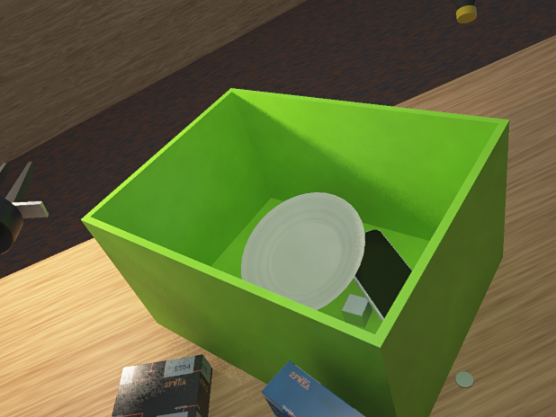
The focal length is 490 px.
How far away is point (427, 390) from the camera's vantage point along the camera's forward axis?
50.3 centimetres

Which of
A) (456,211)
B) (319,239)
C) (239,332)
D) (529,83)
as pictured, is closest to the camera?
(456,211)

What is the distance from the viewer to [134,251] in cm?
55.4

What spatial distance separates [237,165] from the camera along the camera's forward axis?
78.6 centimetres

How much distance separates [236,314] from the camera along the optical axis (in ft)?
1.644

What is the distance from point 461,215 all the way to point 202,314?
0.304 meters

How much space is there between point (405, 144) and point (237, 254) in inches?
12.86

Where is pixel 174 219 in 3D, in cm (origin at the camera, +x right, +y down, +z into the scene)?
(-14.8, 1.6, 70.4)

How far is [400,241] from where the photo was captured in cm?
72.1

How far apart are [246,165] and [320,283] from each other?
9.76 inches

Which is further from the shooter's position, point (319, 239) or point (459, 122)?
point (319, 239)

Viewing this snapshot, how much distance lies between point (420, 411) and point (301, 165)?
0.394 m

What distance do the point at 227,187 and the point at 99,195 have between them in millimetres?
2229

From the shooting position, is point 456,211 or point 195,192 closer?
point 456,211

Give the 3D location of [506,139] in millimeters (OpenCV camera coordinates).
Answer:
(243, -73, 524)

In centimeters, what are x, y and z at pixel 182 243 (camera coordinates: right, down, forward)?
(-14.2, 5.1, 72.6)

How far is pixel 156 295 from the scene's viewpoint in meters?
0.630

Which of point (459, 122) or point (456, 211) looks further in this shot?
point (459, 122)

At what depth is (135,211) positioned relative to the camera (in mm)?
645

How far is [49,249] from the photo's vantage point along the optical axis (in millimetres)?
2545

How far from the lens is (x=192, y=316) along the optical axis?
1.963 feet

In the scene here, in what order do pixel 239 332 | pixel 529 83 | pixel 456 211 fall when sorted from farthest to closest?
pixel 529 83
pixel 239 332
pixel 456 211

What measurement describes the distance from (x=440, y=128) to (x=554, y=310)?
0.845 ft
